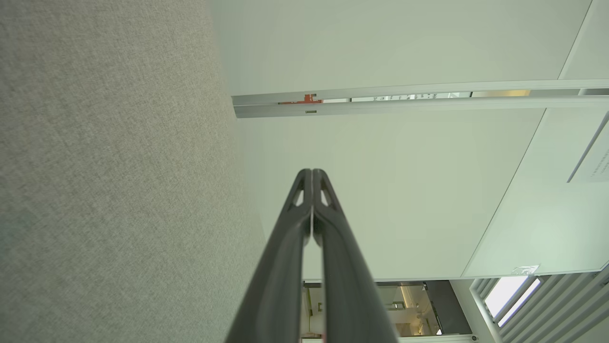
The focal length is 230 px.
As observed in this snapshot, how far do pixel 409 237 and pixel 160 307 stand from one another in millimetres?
1042

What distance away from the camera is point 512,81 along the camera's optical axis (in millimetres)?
655

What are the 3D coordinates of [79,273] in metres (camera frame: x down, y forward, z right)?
(0.069, 0.133, -0.140)

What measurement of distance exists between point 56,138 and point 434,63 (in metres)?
0.771

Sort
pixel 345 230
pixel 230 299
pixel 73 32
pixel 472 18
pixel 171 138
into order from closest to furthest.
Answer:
pixel 345 230 < pixel 73 32 < pixel 171 138 < pixel 230 299 < pixel 472 18

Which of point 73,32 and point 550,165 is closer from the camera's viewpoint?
point 73,32

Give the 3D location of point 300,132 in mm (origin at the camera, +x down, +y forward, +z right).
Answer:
(-100, 776, -19)

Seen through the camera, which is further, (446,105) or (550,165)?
(550,165)

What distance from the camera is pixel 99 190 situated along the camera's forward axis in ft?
0.485

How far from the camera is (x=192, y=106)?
26.0 cm

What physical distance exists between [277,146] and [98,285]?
0.678 meters

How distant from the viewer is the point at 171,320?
210mm

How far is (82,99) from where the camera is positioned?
13.8cm

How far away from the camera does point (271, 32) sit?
0.616 m

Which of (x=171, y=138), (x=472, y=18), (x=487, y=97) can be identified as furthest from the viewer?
(x=487, y=97)

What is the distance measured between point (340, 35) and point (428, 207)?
733mm

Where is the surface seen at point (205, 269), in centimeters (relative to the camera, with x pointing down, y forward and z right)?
(12.7, 26.9, -12.0)

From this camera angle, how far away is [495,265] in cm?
108.4

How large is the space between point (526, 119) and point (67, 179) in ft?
3.416

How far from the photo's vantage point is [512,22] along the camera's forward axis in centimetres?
57.3

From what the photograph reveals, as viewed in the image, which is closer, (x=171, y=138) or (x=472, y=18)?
(x=171, y=138)

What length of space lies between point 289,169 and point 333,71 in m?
0.376

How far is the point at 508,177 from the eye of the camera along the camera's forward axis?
83.6cm
